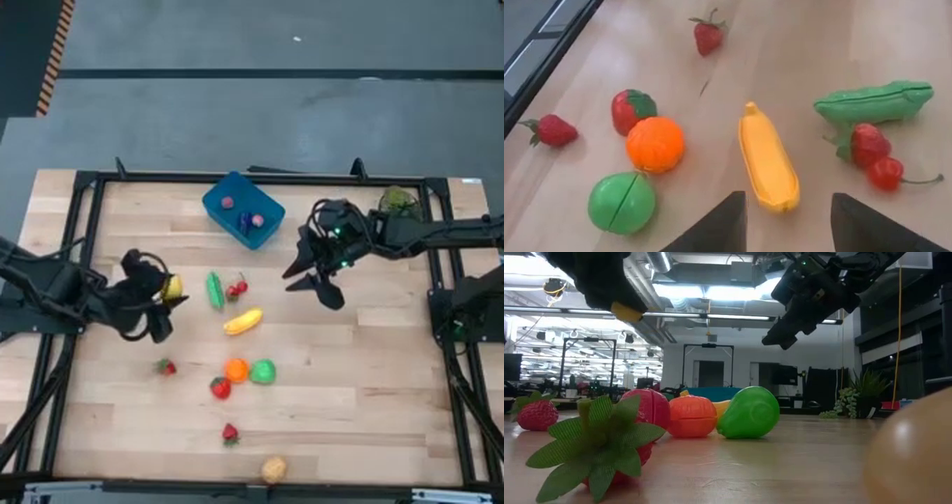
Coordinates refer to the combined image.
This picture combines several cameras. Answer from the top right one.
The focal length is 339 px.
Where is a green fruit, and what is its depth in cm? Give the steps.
Pixel: (621, 203)
Edge pixels: (588, 203), (656, 203)
Apparent span = 656 - 588 = 68 px
Real span ~ 5.1 cm
Distance = focal length * real span / apparent span = 339 * 5.1 / 68 = 25.4 cm
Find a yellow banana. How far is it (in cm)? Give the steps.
Pixel: (768, 160)
Edge pixels: (746, 166), (784, 149)
Apparent span = sqrt((784 - 746)**2 + (166 - 149)**2) = 42 px
Real span ~ 3.2 cm
Distance = focal length * real span / apparent span = 339 * 3.2 / 42 = 25.8 cm
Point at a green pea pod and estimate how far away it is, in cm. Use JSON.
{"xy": [873, 102], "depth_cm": 27.2}
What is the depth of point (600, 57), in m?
0.44
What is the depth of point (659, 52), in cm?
41.7
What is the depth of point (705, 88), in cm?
36.2
